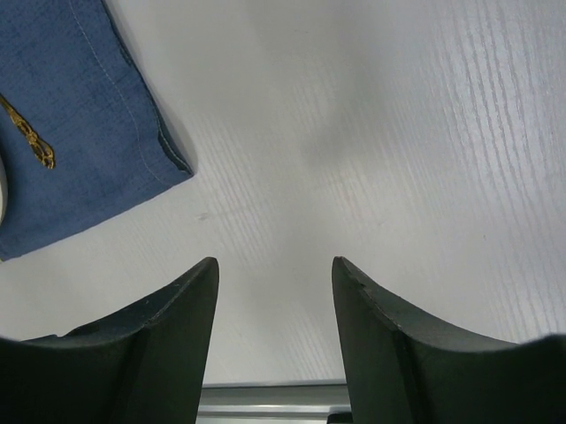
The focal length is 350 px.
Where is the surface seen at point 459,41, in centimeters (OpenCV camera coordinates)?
(8.8, -8.7, 17.1)

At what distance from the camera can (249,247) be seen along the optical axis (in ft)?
0.867

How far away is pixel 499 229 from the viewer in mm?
204

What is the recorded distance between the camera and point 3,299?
40.3 centimetres

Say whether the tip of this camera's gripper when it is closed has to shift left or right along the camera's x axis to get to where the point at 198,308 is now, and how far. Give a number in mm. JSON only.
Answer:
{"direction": "left", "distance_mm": 23}

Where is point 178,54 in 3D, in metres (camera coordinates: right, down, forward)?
(-0.066, -0.101, 0.215)

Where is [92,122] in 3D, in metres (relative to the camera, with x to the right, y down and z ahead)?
(-0.139, -0.068, 0.251)

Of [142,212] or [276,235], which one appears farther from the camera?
[142,212]

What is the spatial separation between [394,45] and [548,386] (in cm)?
18.2

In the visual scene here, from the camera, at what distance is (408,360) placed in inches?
2.51

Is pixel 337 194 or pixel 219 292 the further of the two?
pixel 219 292

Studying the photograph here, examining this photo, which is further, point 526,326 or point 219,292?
point 219,292

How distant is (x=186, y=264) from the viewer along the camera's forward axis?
0.291 m

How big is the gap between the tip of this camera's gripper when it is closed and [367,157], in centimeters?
9.8

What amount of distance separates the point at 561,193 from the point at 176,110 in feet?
0.771

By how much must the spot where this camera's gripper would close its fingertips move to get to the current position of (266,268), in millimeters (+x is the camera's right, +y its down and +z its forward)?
(-9, 22, 119)

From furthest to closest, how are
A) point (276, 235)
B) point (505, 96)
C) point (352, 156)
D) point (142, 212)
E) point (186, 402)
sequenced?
point (142, 212) > point (276, 235) > point (352, 156) > point (505, 96) > point (186, 402)

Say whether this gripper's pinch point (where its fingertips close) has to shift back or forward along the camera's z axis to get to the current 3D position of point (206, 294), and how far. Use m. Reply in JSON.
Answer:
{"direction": "back", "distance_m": 0.025}

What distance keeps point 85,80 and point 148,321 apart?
0.733ft

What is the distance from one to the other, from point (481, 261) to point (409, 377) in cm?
18.3

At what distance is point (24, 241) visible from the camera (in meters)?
0.339

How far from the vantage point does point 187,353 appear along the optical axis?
0.325 ft

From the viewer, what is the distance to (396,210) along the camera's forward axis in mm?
217

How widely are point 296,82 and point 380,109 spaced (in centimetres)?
5.1

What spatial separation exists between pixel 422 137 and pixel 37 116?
282 mm

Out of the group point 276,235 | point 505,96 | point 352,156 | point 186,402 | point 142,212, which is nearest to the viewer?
point 186,402

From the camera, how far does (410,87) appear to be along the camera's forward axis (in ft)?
0.610
